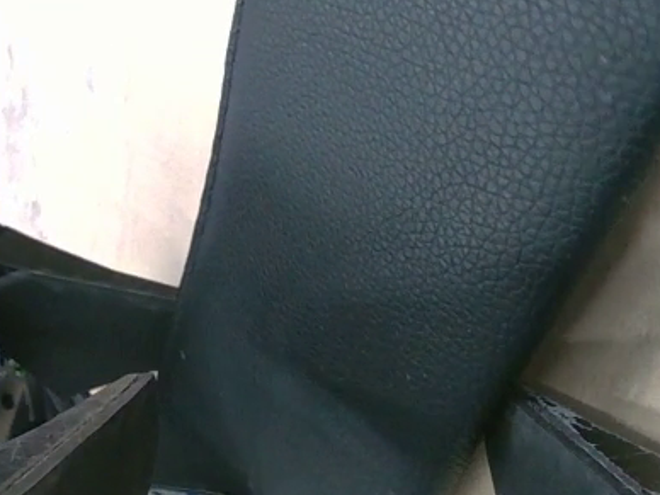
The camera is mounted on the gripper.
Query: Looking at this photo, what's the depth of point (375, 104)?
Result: Maybe 12.8 cm.
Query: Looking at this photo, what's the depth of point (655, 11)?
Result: Maybe 9.4 cm.
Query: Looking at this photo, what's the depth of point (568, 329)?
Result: Maybe 13.5 cm.
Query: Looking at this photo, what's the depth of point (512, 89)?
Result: Maybe 10.9 cm.
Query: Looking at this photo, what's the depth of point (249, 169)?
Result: Maybe 15.6 cm.
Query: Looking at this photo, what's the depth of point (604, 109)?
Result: Maybe 10.1 cm.
